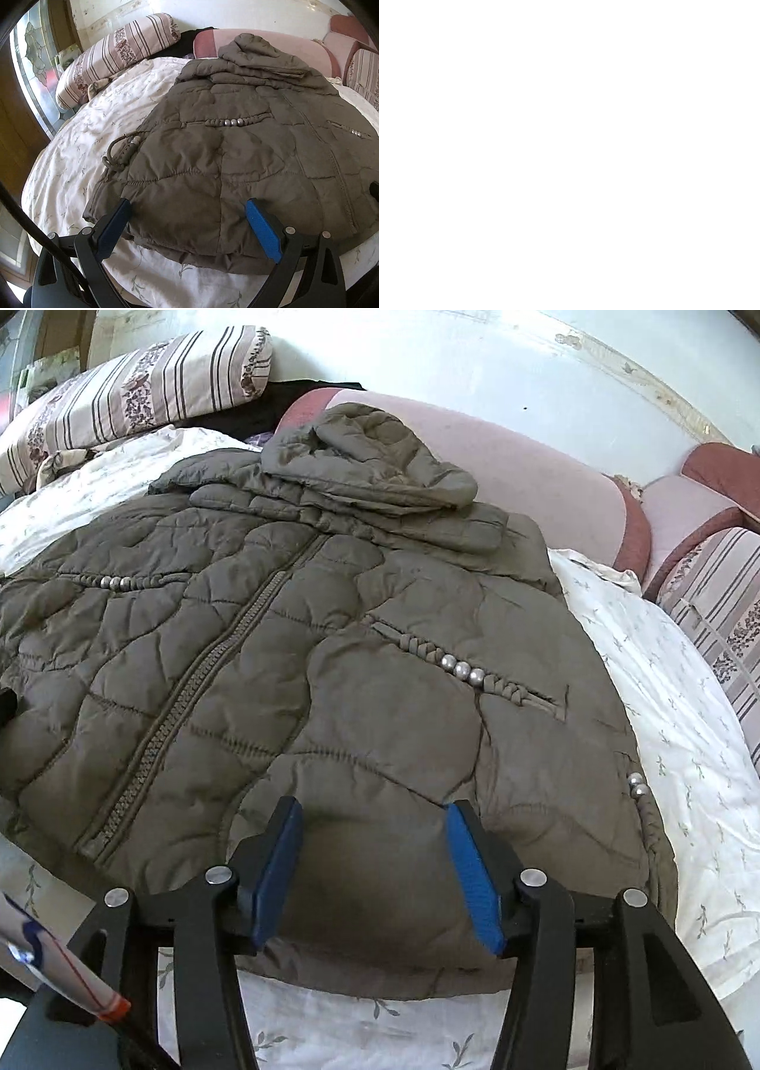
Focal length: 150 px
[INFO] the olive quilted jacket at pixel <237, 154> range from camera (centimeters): 14.6
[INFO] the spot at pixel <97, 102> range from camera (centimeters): 50.3
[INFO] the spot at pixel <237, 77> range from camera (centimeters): 27.9
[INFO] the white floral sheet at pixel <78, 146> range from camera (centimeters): 26.5
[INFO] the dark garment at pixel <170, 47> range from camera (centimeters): 58.0
